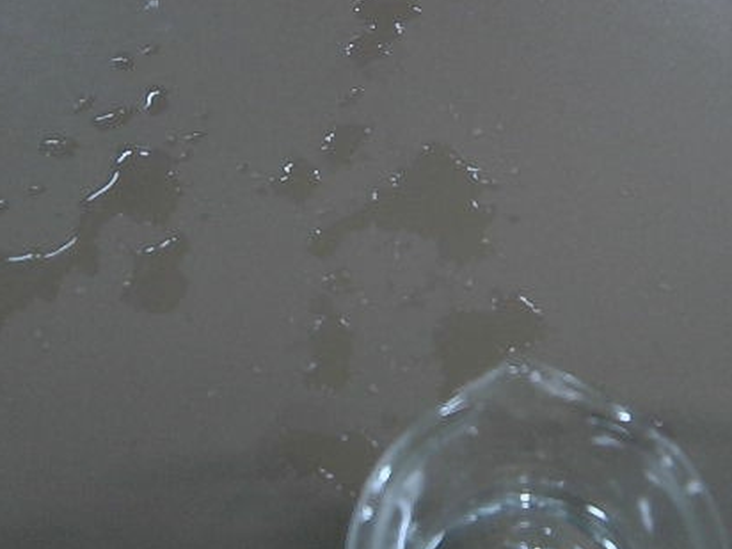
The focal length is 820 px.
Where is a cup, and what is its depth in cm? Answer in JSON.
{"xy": [526, 489], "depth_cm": 16.9}
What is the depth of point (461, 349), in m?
0.22
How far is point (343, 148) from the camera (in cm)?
25.9
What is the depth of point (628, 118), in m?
0.27
